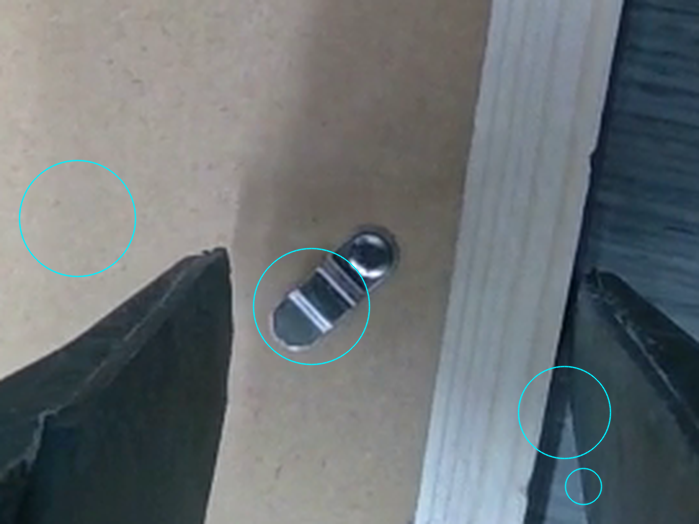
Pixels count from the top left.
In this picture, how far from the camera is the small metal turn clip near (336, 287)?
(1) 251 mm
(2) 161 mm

(2)

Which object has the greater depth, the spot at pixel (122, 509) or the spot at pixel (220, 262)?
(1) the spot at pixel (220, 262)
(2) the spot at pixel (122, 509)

(1)

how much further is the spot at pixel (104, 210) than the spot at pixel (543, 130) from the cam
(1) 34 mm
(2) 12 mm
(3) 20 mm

(1)

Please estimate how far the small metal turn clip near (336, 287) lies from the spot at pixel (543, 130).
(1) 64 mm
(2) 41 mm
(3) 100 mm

(2)

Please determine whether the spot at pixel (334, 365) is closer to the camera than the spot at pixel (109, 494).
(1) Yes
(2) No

(2)

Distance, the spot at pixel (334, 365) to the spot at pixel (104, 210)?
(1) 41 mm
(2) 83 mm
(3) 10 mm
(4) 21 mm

(1)

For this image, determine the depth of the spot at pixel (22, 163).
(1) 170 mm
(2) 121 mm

(1)

